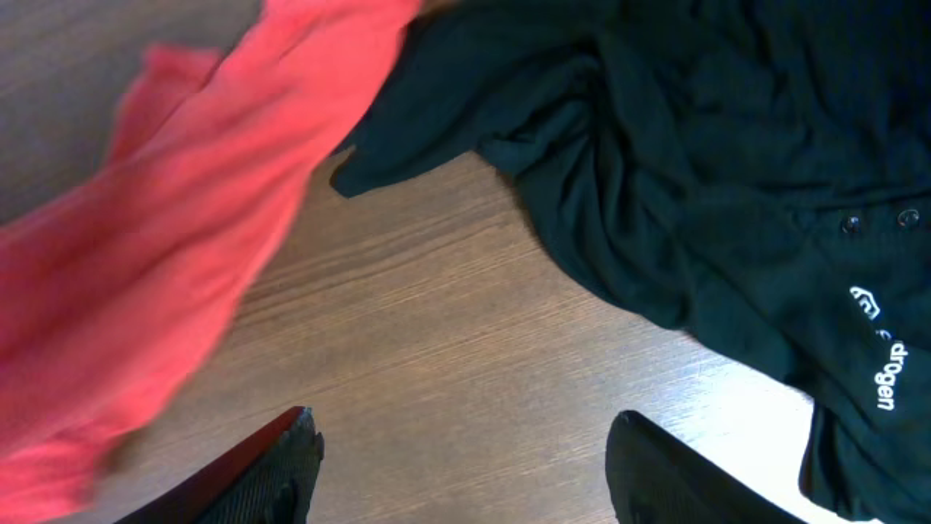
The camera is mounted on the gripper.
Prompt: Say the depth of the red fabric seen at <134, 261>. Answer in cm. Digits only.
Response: 33.8

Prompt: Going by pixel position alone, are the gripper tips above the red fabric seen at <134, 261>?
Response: no

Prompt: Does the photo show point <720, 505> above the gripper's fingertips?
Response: no

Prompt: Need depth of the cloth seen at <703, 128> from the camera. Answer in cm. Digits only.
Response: 33.6

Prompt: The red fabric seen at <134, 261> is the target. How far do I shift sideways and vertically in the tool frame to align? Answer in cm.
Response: left: 23.7, down: 6.9

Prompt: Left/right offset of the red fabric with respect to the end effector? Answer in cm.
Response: left: 23.7

